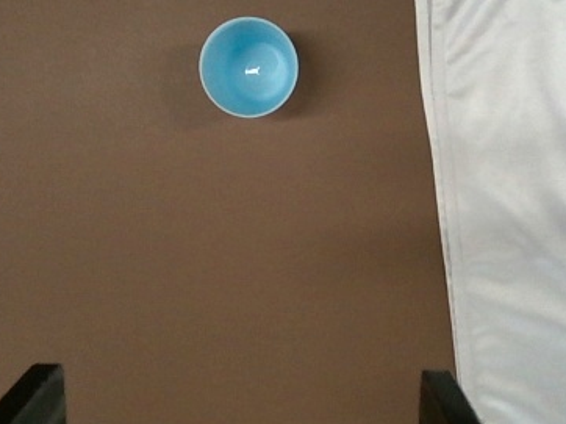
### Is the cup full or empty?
It looks empty.

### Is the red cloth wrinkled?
The cloth is white, not red, and it has some wrinkles.

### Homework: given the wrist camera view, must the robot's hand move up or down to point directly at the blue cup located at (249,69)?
Up

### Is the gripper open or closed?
The gripper is open, with its jaws wide apart.

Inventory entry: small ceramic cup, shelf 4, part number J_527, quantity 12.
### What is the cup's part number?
J_527

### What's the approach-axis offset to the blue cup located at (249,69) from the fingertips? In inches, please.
15.6 inches

